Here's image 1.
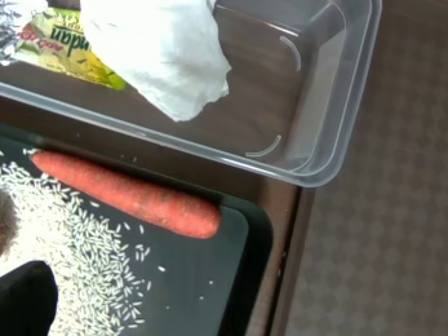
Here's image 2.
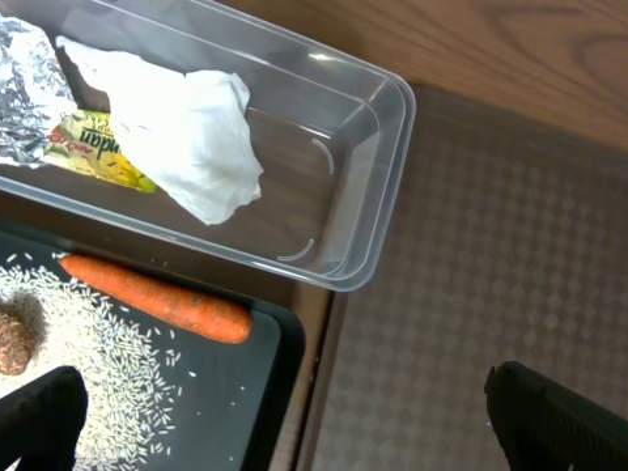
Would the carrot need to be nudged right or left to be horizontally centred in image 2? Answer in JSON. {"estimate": "right"}
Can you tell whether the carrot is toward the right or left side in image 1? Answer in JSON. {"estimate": "left"}
